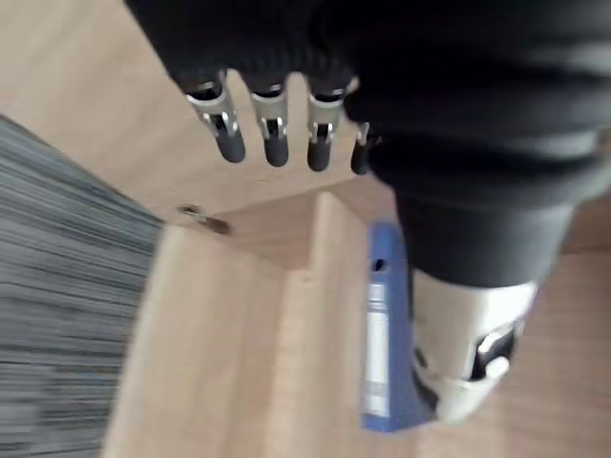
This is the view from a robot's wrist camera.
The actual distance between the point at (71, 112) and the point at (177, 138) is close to 14.1 centimetres.
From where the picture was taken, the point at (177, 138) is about 33.5 centimetres away.
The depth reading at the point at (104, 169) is 44.3 centimetres.
